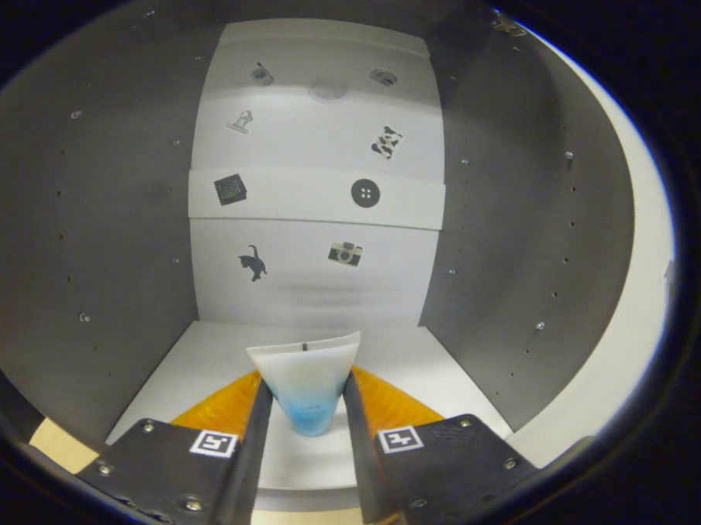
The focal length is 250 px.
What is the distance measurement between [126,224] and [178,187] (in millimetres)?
112

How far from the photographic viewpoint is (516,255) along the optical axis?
0.201 metres

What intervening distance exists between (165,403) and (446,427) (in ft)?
0.704

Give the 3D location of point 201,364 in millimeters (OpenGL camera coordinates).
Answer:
(-150, -122, -210)

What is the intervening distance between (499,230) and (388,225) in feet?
0.478

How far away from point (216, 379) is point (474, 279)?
0.294m

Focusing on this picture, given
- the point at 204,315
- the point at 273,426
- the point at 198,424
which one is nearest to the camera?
the point at 198,424

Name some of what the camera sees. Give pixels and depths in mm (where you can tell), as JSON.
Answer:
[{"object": "open cabinet", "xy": [63, 237]}, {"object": "white shelf", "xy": [303, 198], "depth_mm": 298}]

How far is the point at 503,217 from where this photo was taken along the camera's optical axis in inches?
8.56

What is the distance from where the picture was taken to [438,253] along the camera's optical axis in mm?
343

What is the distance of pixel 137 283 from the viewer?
169mm

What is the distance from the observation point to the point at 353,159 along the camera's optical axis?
30.0cm

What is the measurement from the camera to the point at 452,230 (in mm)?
313

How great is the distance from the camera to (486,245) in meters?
0.245

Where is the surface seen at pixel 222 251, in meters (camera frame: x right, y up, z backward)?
(-0.161, 0.017, -0.292)

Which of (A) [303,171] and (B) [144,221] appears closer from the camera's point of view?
(B) [144,221]

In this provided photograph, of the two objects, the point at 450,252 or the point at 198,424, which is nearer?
the point at 198,424

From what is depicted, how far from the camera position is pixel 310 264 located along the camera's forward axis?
318mm
